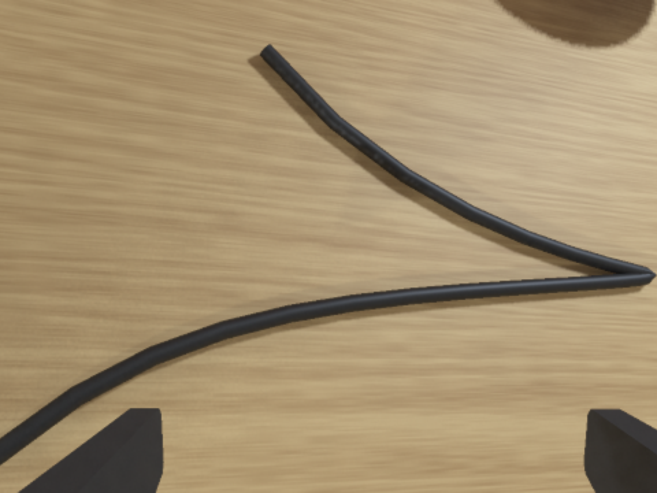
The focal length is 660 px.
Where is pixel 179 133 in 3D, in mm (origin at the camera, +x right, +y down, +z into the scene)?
(-56, -43, 251)

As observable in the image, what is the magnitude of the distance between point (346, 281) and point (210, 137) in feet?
0.25

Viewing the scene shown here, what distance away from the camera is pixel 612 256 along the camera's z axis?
307 mm

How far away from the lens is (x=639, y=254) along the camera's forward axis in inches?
12.36

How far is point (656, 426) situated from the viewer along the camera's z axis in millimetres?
283

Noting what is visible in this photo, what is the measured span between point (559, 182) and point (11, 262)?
23.5 cm

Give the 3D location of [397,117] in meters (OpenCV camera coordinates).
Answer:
(0.030, -0.057, 0.290)

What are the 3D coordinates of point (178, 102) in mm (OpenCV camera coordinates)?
(-58, -56, 255)

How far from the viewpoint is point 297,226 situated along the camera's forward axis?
10.05 inches

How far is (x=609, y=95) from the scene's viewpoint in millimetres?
345

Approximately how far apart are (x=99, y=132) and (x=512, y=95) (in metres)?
0.19

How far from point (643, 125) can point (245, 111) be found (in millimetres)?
216

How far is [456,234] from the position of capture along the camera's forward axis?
280 millimetres

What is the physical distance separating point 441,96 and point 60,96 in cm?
16.2

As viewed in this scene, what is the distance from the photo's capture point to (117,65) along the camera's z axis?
0.825ft

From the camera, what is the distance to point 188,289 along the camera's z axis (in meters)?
0.23

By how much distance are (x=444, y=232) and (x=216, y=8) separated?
13.3cm

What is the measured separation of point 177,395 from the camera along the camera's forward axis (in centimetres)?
21.9
